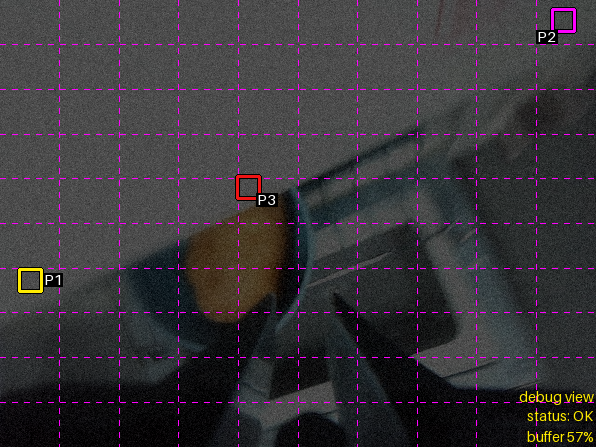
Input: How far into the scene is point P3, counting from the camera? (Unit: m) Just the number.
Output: 0.163
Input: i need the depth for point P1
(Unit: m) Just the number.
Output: 0.195
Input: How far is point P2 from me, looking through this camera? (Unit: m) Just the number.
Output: 0.125
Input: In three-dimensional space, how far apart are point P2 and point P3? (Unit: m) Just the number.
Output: 0.116
